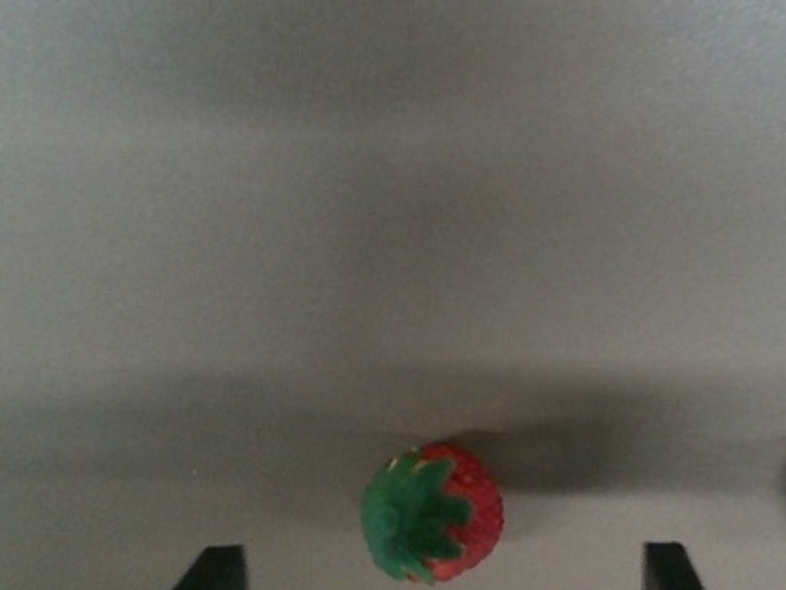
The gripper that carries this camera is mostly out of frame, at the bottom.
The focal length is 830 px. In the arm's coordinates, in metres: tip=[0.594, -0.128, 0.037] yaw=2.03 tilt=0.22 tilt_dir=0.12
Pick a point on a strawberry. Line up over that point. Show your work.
Strawberry: at (432, 505)
Where the gripper would land: (460, 502)
Gap right in the picture ≈ -0.006 m
Gap up in the picture ≈ 0.000 m
Picture right, in the arm's axes = (cos(yaw), sin(yaw)) = (cos(2.03), sin(2.03)) = (-0.443, 0.896)
Picture up, in the arm's axes = (-sin(yaw), cos(yaw)) = (-0.896, -0.443)
Move = gap right × picture right + gap up × picture up = -0.006 × (-0.443, 0.896) + 0.000 × (-0.896, -0.443) = (0.003, -0.005) m
New position = tip + move = (0.594, -0.128) + (0.003, -0.005) = (0.597, -0.133) m
Distance to move = √(0.003² + (-0.005)²) = 0.006 m
Lined up before moving (within 0.02 m)? 0.006 < 0.02, so yes
